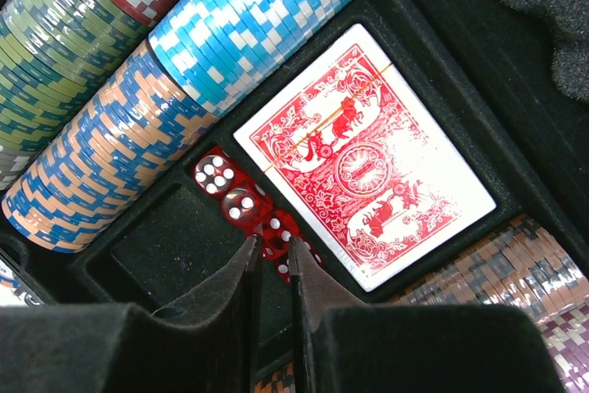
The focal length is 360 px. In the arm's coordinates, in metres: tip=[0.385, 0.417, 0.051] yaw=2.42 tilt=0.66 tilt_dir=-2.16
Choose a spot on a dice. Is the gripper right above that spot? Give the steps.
Dice: pixel (279, 225)
Spot straight below the gripper: (279, 239)
Gap right in the picture ≈ 0.001 m
Gap up in the picture ≈ 0.006 m
Picture right, in the arm's axes = (cos(yaw), sin(yaw)) = (cos(2.42), sin(2.42)) = (-0.751, 0.661)
Picture up, in the arm's axes = (-sin(yaw), cos(yaw)) = (-0.661, -0.751)
Move = gap right · picture right + gap up · picture up = 0.001 · (-0.751, 0.661) + 0.006 · (-0.661, -0.751) = (-0.005, -0.004) m
Target = tip + move = (0.385, 0.417) + (-0.005, -0.004) = (0.380, 0.413) m
Length of the move = √((-0.005)² + (-0.004)²) = 0.006 m
Lined up (within 0.02 m)? 0.006 < 0.02, so yes
